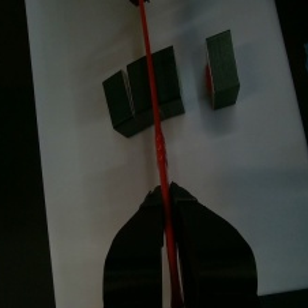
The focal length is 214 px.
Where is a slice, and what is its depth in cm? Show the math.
Pixel: (221, 68)
Edge pixels: (211, 71), (236, 68)
Size in the image = sqrt((236 - 211)**2 + (71 - 68)**2) = 25 px
Real size ~ 2.0 cm
Depth = focal length * real size / size in the image = 214 * 2.0 / 25 = 17.1 cm
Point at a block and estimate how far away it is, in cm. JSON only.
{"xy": [143, 93], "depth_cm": 18.0}
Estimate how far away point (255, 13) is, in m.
0.20
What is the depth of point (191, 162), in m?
0.21
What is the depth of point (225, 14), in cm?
20.8
